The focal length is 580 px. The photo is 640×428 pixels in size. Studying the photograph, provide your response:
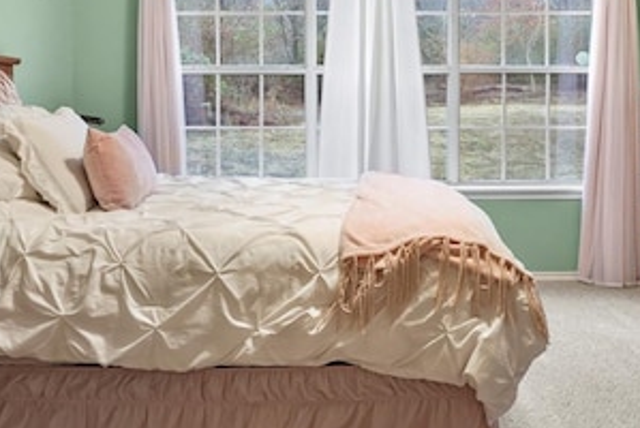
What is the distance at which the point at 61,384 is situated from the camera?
5.44 ft

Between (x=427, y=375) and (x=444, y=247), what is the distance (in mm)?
334

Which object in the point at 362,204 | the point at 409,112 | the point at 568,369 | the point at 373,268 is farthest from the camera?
the point at 409,112

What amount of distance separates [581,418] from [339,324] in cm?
110

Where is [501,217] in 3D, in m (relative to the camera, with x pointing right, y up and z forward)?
(1.15, 0.00, 3.70)

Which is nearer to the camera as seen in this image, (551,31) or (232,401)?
(232,401)

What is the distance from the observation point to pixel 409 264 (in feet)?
4.96

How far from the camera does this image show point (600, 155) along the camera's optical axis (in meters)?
3.47

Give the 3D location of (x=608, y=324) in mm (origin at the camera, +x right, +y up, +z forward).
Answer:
(1419, -517, 2957)

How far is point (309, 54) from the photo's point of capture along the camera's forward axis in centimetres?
360

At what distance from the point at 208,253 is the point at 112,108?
245 cm

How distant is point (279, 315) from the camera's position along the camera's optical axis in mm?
1559

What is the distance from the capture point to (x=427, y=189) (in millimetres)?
2213

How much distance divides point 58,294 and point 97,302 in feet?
0.34

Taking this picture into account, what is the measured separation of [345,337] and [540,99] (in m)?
2.75

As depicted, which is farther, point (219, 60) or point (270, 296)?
point (219, 60)

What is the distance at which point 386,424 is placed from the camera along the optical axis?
5.41 feet

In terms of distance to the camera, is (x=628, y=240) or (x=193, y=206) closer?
(x=193, y=206)

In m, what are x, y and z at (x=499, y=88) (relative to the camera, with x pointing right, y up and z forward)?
(1.17, 0.83, 3.67)

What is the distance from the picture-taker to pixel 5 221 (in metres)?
1.67

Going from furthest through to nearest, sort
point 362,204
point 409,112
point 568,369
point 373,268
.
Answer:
point 409,112, point 568,369, point 362,204, point 373,268

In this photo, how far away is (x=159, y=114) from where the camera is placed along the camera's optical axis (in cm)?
348

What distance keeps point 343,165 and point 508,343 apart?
210 centimetres
